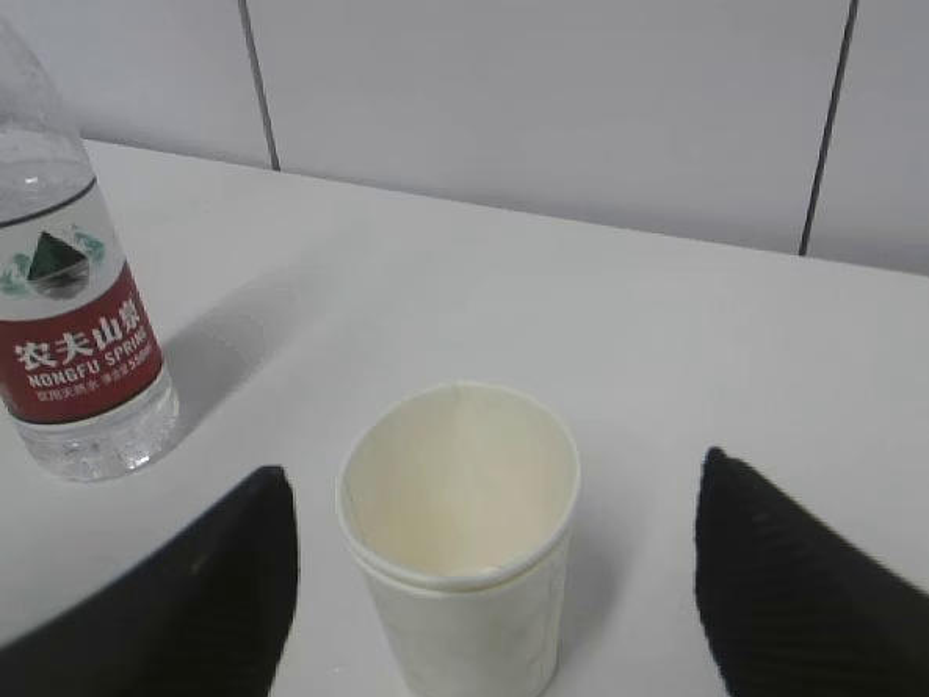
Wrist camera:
[request] Relative to the claw's center line in the wrist camera, how far up or down is the cup @ (462, 628)? Reply in plain English.
[reply] Just 2.9 inches down.
[request] How far forward of the tool tip is the cup @ (462, 628), along the tool axis? Reply in plain English.
[reply] 2.0 inches along the approach axis.
[request] The gripper needs to line up with the cup @ (462, 628); what side-to-side move does that take? Reply in plain English.
[reply] 0.3 inches to the left.
